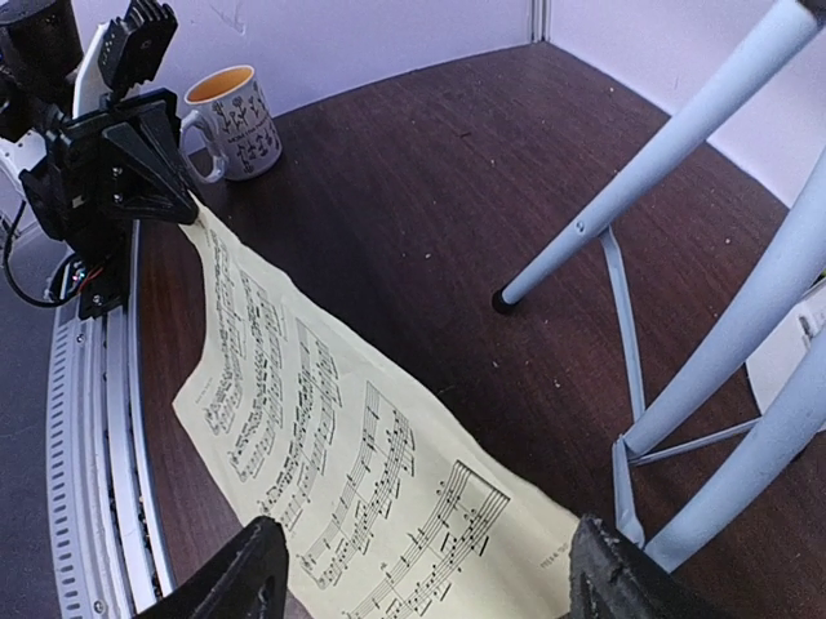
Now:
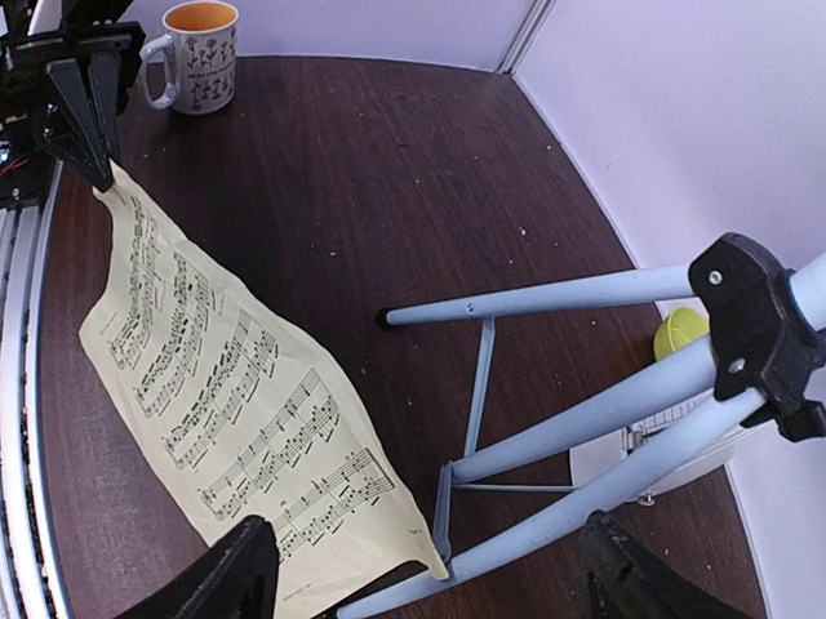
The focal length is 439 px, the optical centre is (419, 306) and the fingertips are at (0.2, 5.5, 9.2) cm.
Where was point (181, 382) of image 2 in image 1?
[272, 437]
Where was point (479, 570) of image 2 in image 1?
[682, 555]
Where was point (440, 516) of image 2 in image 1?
[623, 503]
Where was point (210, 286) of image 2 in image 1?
[270, 301]
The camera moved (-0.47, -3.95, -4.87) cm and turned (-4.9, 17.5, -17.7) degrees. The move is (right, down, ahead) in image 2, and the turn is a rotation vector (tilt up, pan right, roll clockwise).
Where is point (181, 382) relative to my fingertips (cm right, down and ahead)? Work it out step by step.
In image 1: (272, 437)
Lens distortion: too large to triangulate
Estimated depth ≈ 28.1 cm
Right of the camera ≈ -17.1 cm
Down from the camera ≈ 5.4 cm
Offset = (right, down, depth) - fingertips = (-17.1, 5.4, 28.1) - (0.2, 5.5, 9.2) = (-17.3, -0.1, 18.9) cm
If I closed now, would that point be between the fingertips? no
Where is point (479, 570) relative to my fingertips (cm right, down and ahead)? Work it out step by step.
In image 1: (682, 555)
Lens distortion: too large to triangulate
Estimated depth ≈ 16.4 cm
Right of the camera ≈ 2.6 cm
Down from the camera ≈ 11.4 cm
Offset = (right, down, depth) - fingertips = (2.6, 11.4, 16.4) - (0.2, 5.5, 9.2) = (2.4, 5.9, 7.2) cm
If I closed now, would that point be between the fingertips? no
